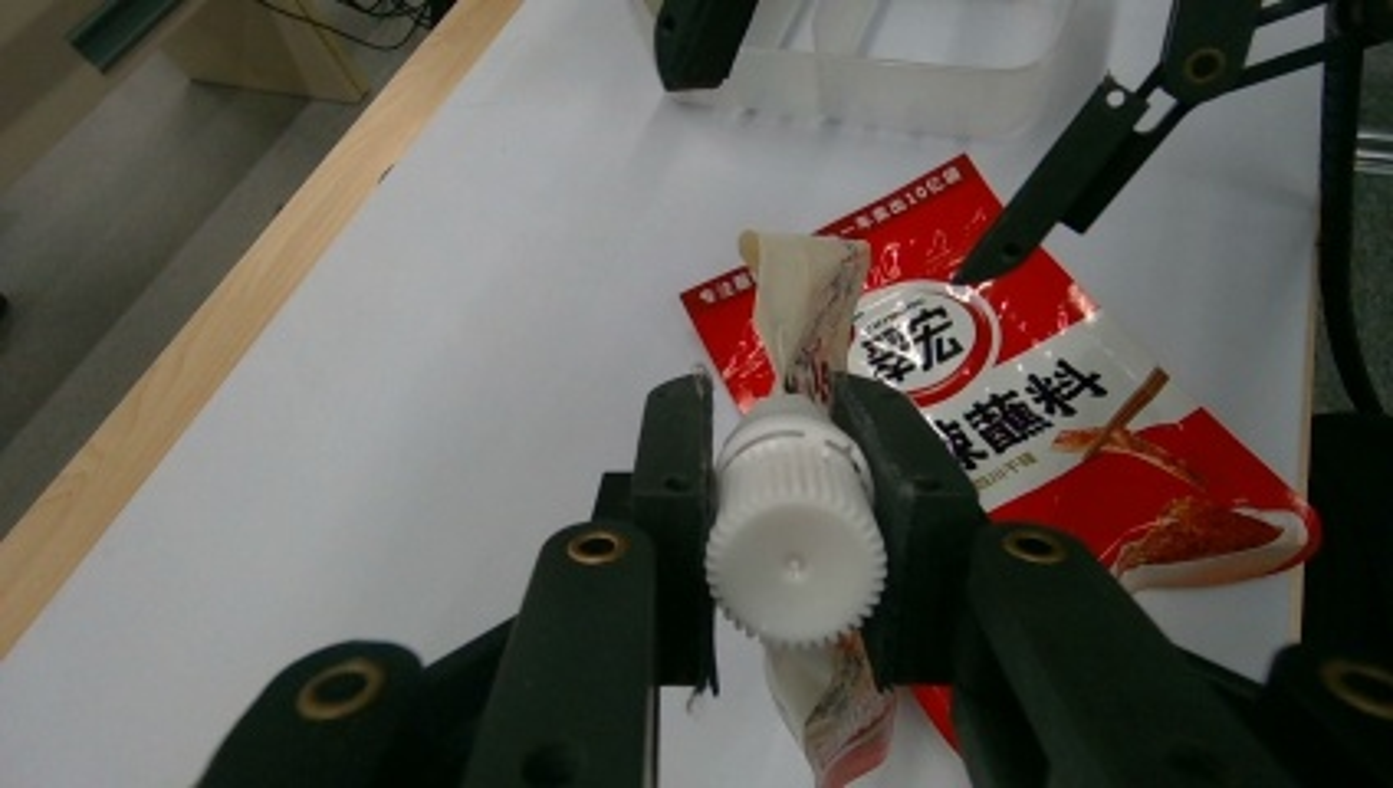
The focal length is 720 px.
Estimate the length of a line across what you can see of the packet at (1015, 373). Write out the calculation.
True size: about 21.4 cm
Edges: (855, 210), (1221, 583)
Apparent size = sqrt((1221 - 855)^2 + (583 - 210)^2) = 523 px
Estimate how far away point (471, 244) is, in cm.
41.1
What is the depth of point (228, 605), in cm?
32.4
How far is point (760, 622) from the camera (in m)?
0.083
